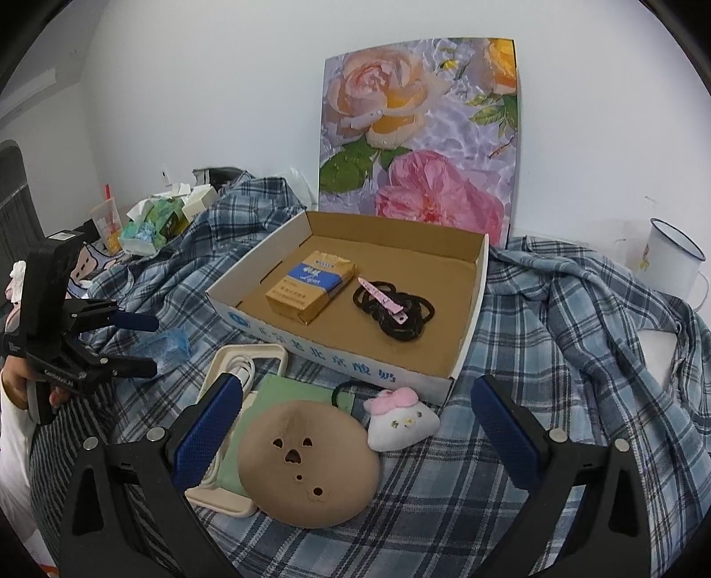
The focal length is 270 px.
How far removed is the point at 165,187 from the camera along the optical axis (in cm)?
86.2

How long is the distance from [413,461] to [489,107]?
0.361 meters

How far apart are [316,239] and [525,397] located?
1.013 ft

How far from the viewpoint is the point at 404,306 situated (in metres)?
0.231

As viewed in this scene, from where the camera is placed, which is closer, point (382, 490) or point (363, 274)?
point (382, 490)

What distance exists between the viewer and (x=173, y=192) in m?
0.502

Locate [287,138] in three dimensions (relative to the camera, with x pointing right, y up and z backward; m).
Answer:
(-0.141, 0.330, -0.491)

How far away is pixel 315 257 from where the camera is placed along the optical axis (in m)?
0.302

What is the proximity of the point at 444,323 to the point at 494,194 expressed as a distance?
0.174 meters

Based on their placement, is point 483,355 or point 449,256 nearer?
point 483,355

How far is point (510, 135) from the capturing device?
238 mm

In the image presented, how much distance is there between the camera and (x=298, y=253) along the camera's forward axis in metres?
0.345

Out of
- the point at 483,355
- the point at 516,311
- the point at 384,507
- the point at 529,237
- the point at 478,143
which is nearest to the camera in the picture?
the point at 384,507

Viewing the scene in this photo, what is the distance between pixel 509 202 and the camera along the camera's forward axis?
26.9 centimetres

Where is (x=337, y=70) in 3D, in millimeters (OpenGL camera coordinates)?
(-27, 360, -322)

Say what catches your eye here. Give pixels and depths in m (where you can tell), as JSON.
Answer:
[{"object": "pink clip", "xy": [382, 298], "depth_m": 0.241}, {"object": "pink bow", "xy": [400, 398], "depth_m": 0.154}, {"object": "open cardboard box", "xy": [338, 365], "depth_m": 0.196}, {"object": "tan round plush", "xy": [307, 467], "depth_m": 0.123}, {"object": "white enamel mug", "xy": [671, 262]}]

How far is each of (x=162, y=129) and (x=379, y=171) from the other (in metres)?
0.911

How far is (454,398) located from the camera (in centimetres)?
17.4
